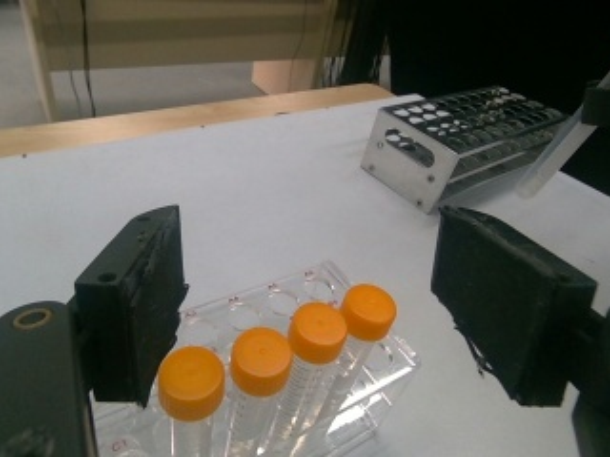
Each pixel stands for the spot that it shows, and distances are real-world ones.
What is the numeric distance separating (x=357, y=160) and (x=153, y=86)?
6.668ft

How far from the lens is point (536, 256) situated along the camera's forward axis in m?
0.079

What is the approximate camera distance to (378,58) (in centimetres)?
161.3

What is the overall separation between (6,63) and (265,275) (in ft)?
8.401

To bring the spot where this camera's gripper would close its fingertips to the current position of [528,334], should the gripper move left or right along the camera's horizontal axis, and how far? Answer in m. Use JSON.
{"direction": "right", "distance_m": 0.040}

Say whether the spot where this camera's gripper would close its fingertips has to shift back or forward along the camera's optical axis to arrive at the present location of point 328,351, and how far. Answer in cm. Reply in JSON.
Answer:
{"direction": "forward", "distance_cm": 3.5}

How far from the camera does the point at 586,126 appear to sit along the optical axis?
0.291 m

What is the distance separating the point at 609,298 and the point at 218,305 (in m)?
0.363

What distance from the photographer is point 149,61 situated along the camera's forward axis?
1.496 m

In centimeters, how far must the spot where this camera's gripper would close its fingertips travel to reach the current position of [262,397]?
6.0

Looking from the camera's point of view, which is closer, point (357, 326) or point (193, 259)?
point (357, 326)

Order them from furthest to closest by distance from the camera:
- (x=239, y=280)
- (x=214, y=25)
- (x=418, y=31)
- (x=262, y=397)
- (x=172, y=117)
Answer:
(x=214, y=25) → (x=418, y=31) → (x=172, y=117) → (x=239, y=280) → (x=262, y=397)

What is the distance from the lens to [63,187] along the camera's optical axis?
1.202ft

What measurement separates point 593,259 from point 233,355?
0.429 m

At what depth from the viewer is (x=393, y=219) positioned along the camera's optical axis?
42.6 centimetres

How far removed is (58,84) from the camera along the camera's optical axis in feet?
4.943

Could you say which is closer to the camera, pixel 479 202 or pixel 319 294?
pixel 319 294

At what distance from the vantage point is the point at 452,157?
403 mm

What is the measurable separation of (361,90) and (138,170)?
482 millimetres

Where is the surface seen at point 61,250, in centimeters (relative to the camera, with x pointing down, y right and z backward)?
(1.7, -19.2, -30.9)

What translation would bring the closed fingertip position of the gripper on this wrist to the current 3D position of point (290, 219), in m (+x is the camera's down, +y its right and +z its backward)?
(-0.010, -0.014, -0.282)

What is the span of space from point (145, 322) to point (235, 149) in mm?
416

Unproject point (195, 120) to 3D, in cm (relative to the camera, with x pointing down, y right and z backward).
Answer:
(-14.8, -15.1, -55.5)

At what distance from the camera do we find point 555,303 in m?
0.073

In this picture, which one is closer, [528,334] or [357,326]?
[528,334]

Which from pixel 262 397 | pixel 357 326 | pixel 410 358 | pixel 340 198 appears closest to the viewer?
pixel 262 397

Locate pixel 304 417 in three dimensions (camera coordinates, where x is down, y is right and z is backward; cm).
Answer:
(8.5, -0.1, -18.5)
